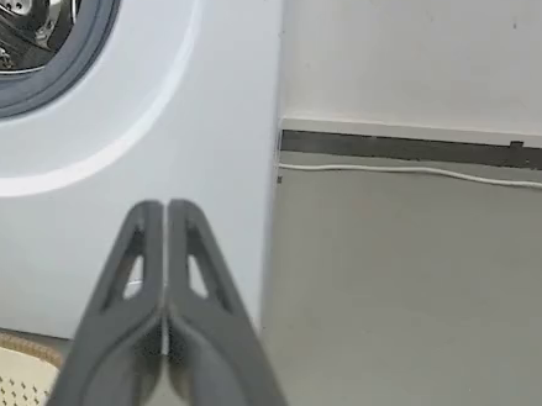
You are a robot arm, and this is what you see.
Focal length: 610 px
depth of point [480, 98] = 1.066 metres
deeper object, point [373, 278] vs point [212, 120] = Point [373, 278]
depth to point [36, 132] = 0.552 metres
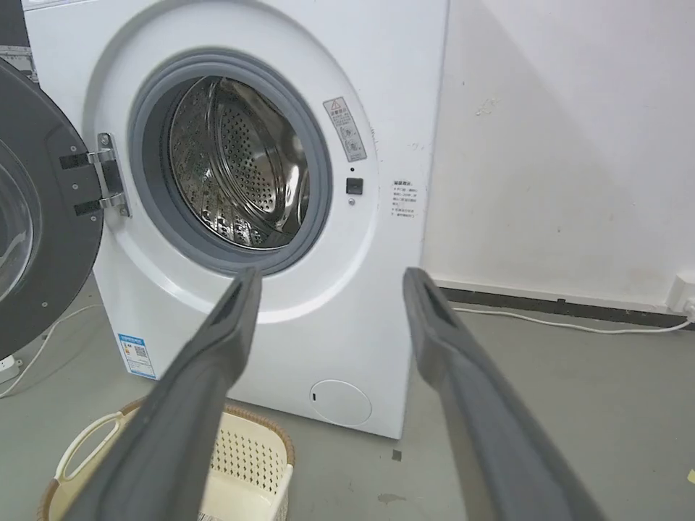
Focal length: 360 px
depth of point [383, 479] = 0.607 metres
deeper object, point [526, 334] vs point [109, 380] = Point [526, 334]
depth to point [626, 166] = 0.844 metres
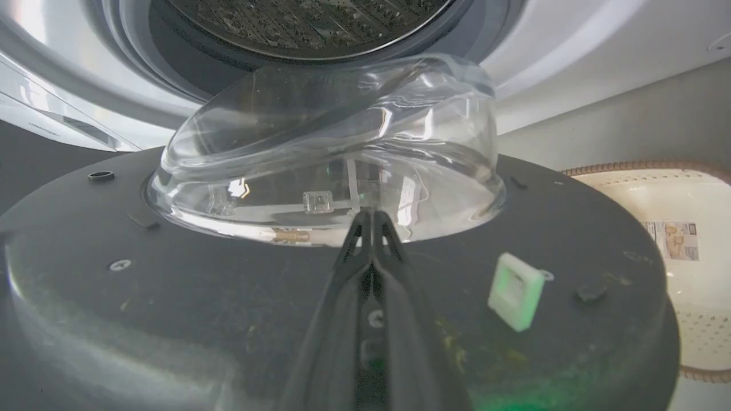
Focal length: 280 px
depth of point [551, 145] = 0.543 metres
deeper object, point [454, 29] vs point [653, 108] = Point [653, 108]
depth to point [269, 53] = 0.391 metres
